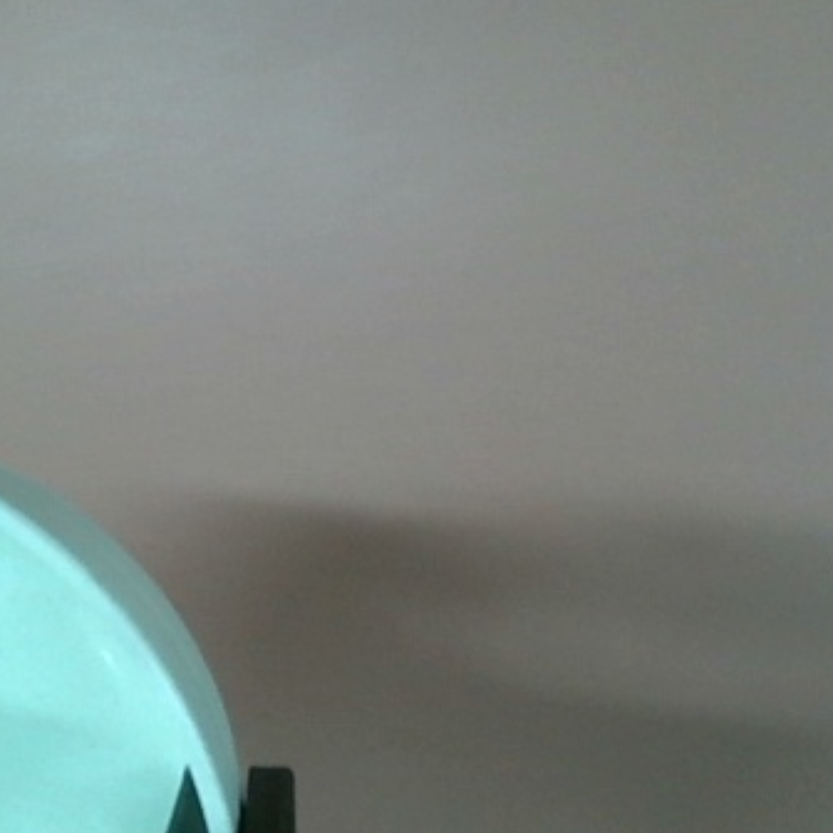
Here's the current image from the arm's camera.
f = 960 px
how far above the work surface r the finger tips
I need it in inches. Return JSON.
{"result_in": 6.1}
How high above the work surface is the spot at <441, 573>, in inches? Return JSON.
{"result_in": 0.0}
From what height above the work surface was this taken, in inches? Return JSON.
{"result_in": 12.0}
